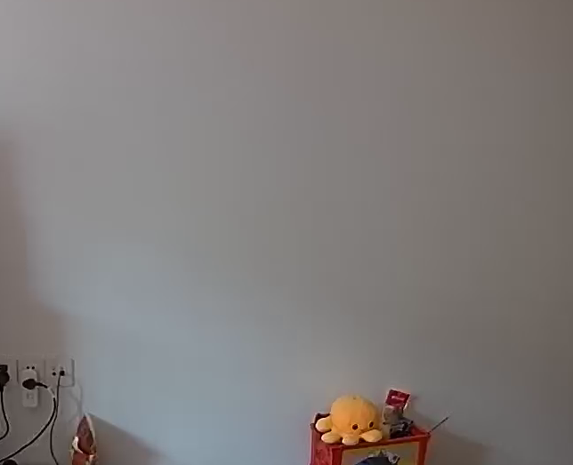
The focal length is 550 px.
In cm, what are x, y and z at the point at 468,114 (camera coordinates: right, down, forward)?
(68.4, -43.2, 190.3)

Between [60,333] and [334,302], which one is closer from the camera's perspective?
[60,333]

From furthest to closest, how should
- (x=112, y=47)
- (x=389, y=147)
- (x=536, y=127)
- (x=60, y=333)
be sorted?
1. (x=536, y=127)
2. (x=389, y=147)
3. (x=112, y=47)
4. (x=60, y=333)

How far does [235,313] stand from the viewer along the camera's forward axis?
162.3 centimetres

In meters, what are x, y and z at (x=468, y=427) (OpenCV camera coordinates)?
(0.693, 0.653, 1.819)

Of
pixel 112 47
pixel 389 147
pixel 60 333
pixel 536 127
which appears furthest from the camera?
pixel 536 127

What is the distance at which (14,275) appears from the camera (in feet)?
4.787

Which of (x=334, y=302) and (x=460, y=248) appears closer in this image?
(x=334, y=302)

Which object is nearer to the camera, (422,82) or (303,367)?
(303,367)

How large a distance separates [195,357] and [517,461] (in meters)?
1.338

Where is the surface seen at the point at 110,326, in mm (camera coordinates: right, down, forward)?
(-510, 275, 1523)

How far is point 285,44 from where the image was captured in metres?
1.739

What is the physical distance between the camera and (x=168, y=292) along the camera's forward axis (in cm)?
157.5

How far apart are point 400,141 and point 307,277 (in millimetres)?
566

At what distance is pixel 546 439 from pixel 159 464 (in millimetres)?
1517

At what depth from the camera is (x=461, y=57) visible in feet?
6.306

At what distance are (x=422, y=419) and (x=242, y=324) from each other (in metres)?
0.719

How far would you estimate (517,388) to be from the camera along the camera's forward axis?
188.3cm

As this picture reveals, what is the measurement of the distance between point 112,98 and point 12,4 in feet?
1.604

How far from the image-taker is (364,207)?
175.9 centimetres

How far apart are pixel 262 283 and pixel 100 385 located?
0.575m

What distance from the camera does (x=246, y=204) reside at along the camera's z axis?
165.8 cm

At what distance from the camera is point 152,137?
5.247 feet
